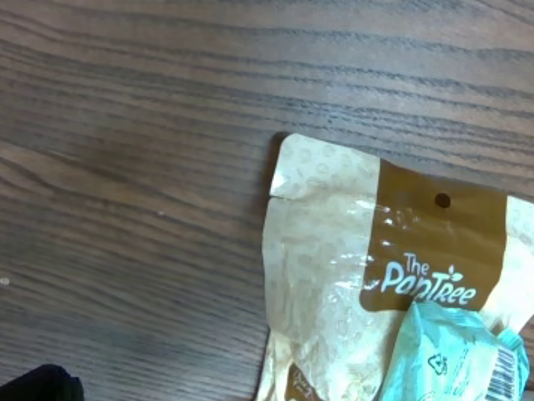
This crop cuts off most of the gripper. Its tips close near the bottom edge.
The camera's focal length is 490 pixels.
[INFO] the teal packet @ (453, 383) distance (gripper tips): 12.5 cm
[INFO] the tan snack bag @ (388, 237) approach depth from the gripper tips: 10.7 cm
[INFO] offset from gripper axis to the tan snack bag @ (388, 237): 3.2 cm right, then 2.1 cm down
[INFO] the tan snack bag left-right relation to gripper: right
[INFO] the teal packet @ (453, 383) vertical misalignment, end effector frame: 7.6 cm down
